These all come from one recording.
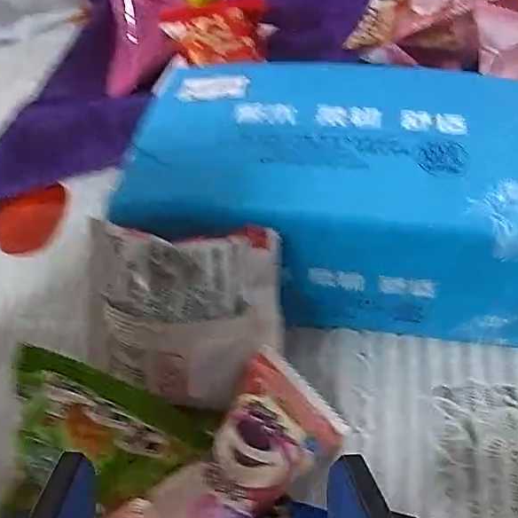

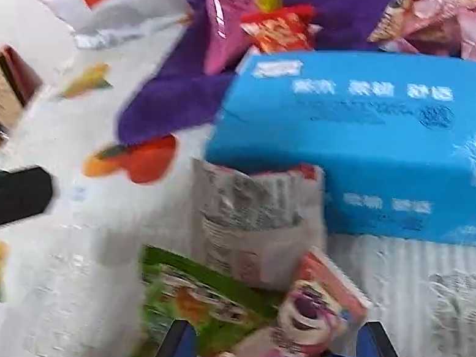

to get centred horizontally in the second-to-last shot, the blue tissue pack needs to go left.
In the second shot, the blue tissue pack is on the right.
